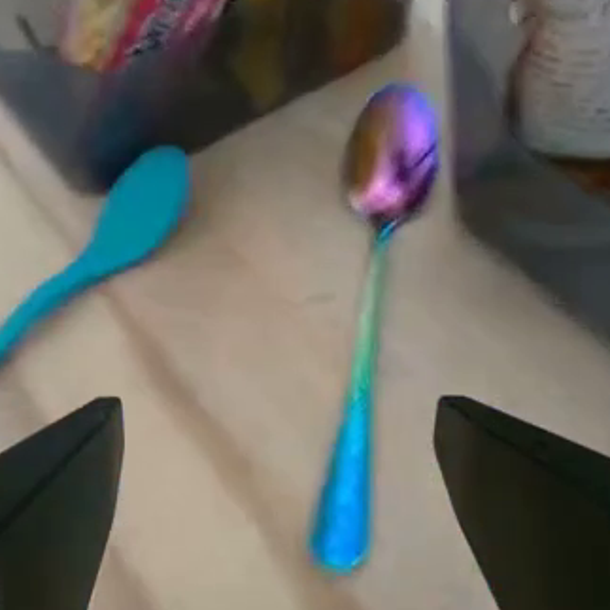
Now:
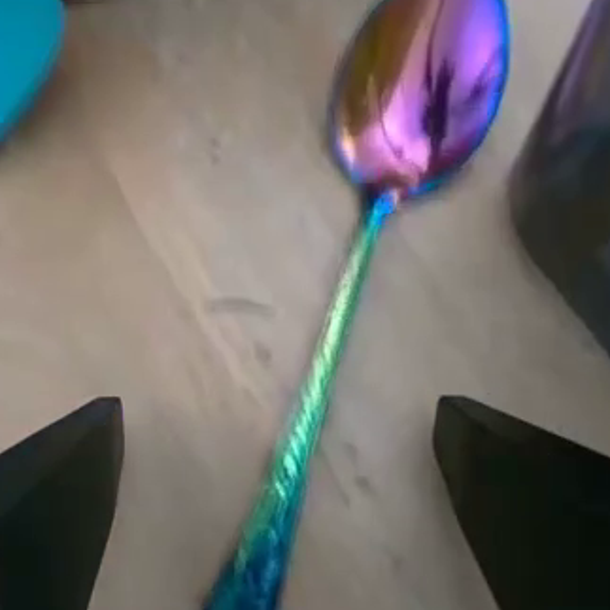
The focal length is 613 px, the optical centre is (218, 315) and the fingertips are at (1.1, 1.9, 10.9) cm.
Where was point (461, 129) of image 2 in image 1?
[421, 176]
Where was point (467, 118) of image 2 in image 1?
[423, 169]
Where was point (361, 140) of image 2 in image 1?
[362, 198]
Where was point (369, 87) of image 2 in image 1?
[360, 169]
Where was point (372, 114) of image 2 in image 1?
[366, 182]
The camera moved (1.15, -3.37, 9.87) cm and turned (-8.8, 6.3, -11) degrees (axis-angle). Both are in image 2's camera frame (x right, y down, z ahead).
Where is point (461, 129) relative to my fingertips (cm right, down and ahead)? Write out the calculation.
Same point in image 1: (421, 176)
Lens distortion: small
Corrected for the turn = (421, 176) rotated by (8.8, -6.3, 11) degrees = (387, 116)
Parallax in x = 387 - 461 = -74 px
Pixels from centre = 387 - 218 = 169 px
Depth = (focal length * move right - pixels from centre * move ahead) / parallax = (613 * 1.15 - 169 * 9.87) / (-74) = (704.95 - 1668.03) / (-74) = -963.08 / (-74) = 13.0 cm
Right of the camera = (x - centre x) * depth / focal length = (461 - 218) * 13.0 / 613 = 5.2 cm
Down from the camera = (y - centre y) * depth / focal length = (129 - 315) * 13.0 / 613 = -3.9 cm
From the fingertips = (right, down, depth) - fingertips = (5.2, -3.9, 13.0) - (1.1, 1.9, 10.9) = (4.1, -5.8, 2.1) cm
Is that point where the fingertips would close? no
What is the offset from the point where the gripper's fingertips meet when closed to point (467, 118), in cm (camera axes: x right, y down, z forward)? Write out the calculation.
Same point in image 1: (423, 169)
Lens distortion: small
Corrected for the turn = (423, 169) rotated by (8.8, -6.3, 11) degrees = (391, 109)
Parallax in x = 391 - 467 = -76 px
Pixels from centre = 391 - 218 = 173 px
Depth = (focal length * move right - pixels from centre * move ahead) / parallax = (613 * 1.15 - 173 * 9.87) / (-76) = (704.95 - 1707.51) / (-76) = -1002.56 / (-76) = 13.2 cm
Right of the camera = (x - centre x) * depth / focal length = (467 - 218) * 13.2 / 613 = 5.4 cm
Down from the camera = (y - centre y) * depth / focal length = (118 - 315) * 13.2 / 613 = -4.2 cm
From the fingertips = (right, down, depth) - fingertips = (5.4, -4.2, 13.2) - (1.1, 1.9, 10.9) = (4.3, -6.1, 2.3) cm
Is that point where the fingertips would close? no
